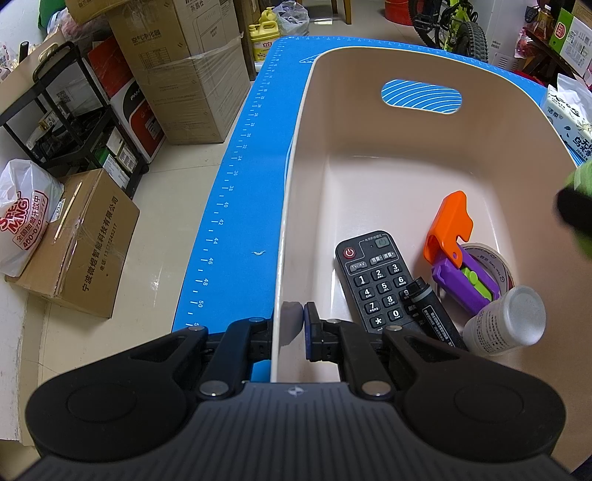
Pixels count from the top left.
| the spot at x=212, y=164 or the spot at x=342, y=422 in front | the spot at x=342, y=422 |
| dist the spot at x=154, y=249 to the spot at x=293, y=230 | 0.776 m |
| measured distance the spot at x=212, y=164 to the spot at x=281, y=128 | 0.670 m |
